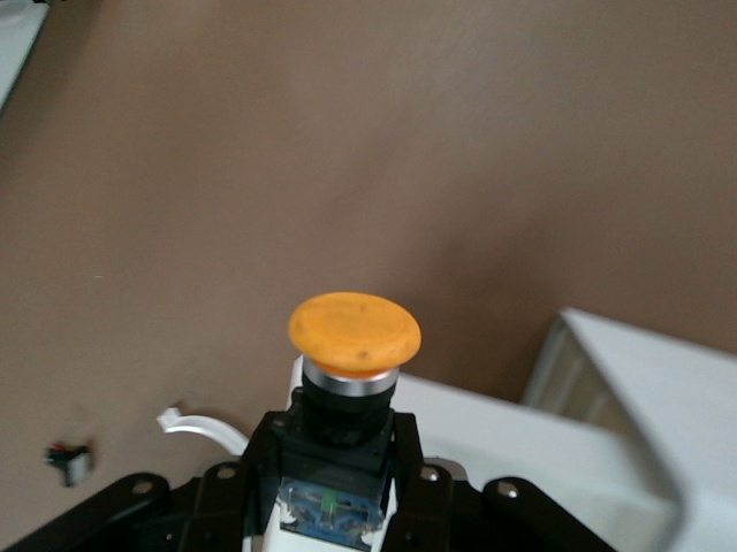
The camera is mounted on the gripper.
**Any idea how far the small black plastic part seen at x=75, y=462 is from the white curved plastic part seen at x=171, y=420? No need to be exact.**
I'd say 7 in.

